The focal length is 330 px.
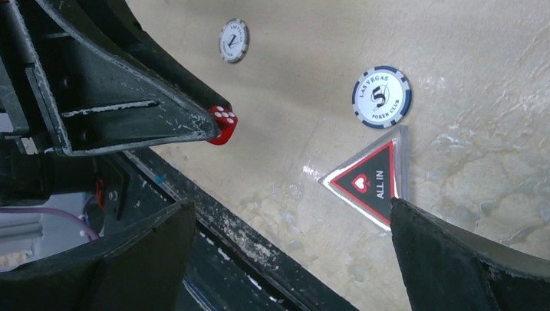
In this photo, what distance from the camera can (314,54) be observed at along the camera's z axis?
0.802 ft

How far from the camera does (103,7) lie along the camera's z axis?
193mm

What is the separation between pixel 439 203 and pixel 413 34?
10.1cm

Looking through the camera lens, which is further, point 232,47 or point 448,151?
point 232,47

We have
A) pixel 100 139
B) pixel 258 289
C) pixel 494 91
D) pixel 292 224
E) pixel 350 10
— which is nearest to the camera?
pixel 494 91

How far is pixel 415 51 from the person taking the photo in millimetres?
193

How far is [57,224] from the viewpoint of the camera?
2.252ft

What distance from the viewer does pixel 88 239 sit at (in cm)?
54.8

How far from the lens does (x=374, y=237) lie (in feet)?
0.710

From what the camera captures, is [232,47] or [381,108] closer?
[381,108]

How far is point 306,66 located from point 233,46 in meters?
0.087

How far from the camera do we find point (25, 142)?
177 mm

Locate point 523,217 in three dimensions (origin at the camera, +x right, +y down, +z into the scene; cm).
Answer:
(12.5, 3.1, 15.9)

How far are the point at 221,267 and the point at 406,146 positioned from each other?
8.50 inches

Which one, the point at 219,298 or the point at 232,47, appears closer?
the point at 232,47

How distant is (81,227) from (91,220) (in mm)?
35

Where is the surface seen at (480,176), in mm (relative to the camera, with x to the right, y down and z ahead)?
(111, 11, 172)

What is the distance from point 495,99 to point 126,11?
0.713ft

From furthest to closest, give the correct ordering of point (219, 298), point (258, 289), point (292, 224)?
point (219, 298), point (258, 289), point (292, 224)

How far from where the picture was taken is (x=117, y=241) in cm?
9.5

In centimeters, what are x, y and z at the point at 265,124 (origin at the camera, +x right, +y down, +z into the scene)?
(-0.7, -2.6, 28.3)

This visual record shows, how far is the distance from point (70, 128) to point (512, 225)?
0.236 metres

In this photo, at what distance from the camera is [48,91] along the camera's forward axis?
0.172 meters
